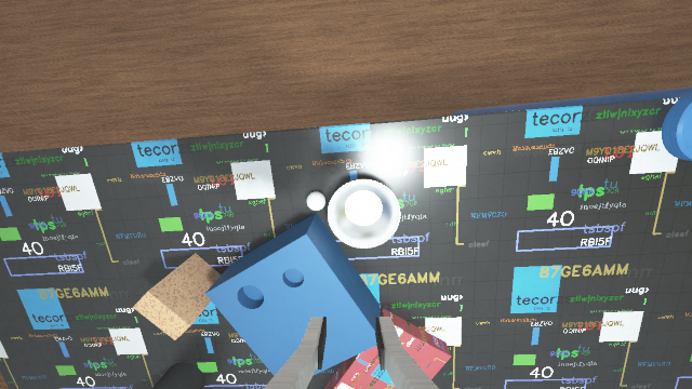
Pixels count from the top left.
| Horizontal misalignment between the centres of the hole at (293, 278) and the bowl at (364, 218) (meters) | 0.107m |
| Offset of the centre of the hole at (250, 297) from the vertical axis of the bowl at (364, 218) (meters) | 0.169m |
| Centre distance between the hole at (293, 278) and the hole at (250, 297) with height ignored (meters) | 0.062m |
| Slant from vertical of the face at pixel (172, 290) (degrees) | 0 degrees |
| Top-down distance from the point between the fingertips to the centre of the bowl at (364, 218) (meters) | 0.017m |
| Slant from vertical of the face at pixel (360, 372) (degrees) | 90 degrees |
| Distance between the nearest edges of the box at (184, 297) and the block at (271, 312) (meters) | 0.024m |
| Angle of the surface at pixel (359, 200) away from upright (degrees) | 90 degrees |
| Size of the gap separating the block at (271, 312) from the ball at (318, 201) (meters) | 0.008m |
